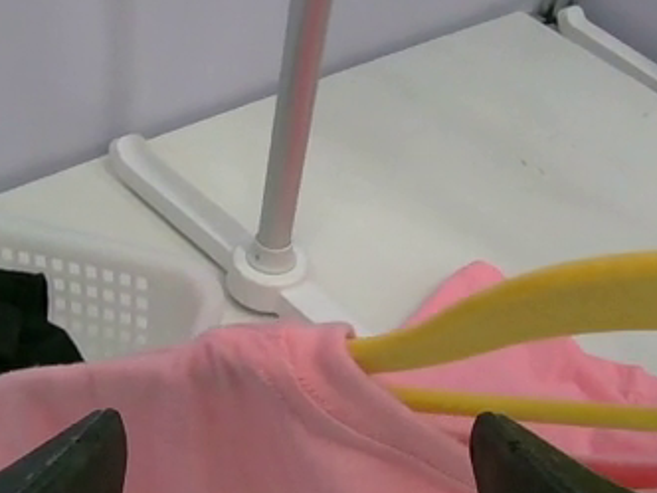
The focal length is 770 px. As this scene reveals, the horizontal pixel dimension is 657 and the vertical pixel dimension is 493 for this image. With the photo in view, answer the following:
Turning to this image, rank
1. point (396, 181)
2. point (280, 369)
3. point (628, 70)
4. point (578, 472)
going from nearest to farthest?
point (578, 472), point (280, 369), point (396, 181), point (628, 70)

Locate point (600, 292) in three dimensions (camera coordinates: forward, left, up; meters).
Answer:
(0.158, -0.055, -0.009)

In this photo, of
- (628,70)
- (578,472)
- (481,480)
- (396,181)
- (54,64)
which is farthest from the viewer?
(628,70)

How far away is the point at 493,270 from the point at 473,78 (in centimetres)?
30.4

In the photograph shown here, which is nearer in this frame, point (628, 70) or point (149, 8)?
point (149, 8)

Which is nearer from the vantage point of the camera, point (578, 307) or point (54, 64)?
point (578, 307)

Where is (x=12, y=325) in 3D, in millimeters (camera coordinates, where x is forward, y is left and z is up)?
(381, 158, -40)

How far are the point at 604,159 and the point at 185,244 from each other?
16.22 inches

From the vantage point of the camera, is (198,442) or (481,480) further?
(198,442)

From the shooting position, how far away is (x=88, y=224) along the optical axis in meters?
0.608

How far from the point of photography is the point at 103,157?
670 mm

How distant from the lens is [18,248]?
0.451 metres

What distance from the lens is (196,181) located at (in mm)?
660

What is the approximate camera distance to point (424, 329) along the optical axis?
17.6 cm

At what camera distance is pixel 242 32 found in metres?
0.702

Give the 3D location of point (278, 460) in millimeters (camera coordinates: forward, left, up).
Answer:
(204, 14, -58)

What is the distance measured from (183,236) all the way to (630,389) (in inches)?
13.85

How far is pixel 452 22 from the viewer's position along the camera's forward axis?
0.895 metres

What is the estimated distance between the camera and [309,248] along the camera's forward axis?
0.615 metres

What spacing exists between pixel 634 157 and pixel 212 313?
0.510 m

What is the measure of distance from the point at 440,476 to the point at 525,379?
0.340 meters

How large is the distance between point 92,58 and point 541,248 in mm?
391

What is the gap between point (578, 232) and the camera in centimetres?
66.7
